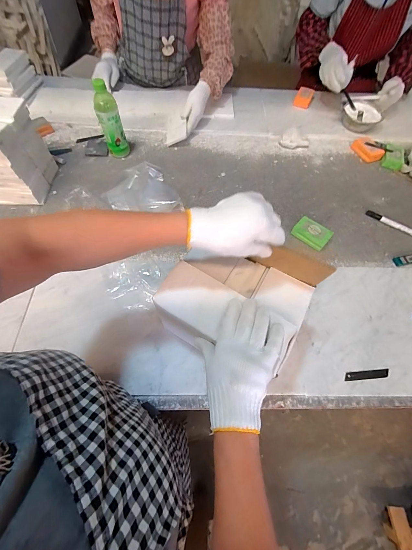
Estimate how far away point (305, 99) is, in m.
0.96
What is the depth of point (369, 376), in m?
0.50
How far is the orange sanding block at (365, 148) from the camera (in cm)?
85.1
